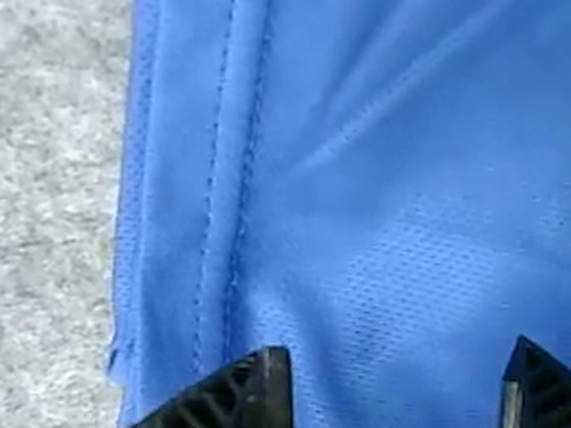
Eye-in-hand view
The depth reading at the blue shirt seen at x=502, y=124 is 14.3 centimetres.
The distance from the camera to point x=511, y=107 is 14.2 centimetres.
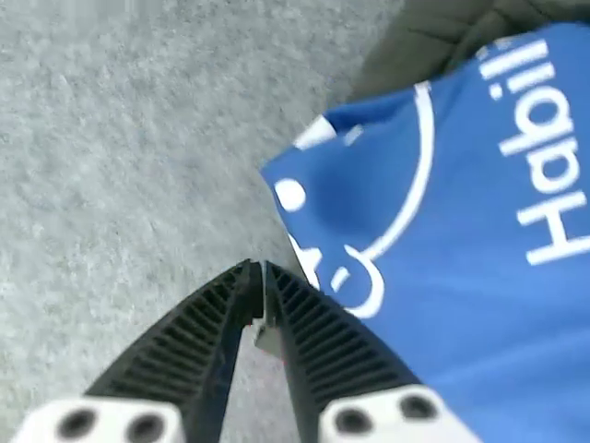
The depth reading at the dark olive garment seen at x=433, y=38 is 14.0 centimetres.
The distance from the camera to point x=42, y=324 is 23.2 centimetres.
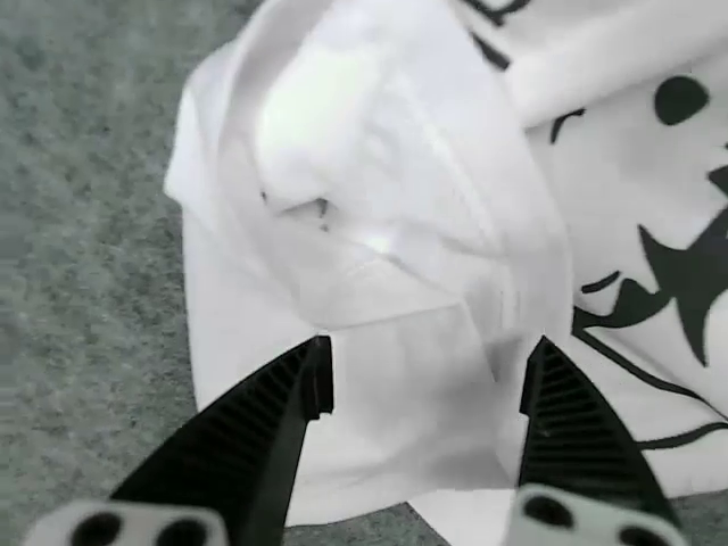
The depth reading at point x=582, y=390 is 10.5 centimetres.
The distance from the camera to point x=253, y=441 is 9.4 centimetres.
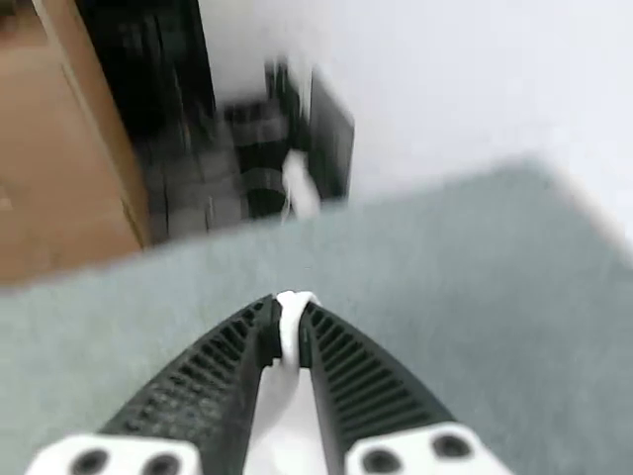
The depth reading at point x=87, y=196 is 109.1 centimetres.
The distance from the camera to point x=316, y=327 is 12.0 centimetres.
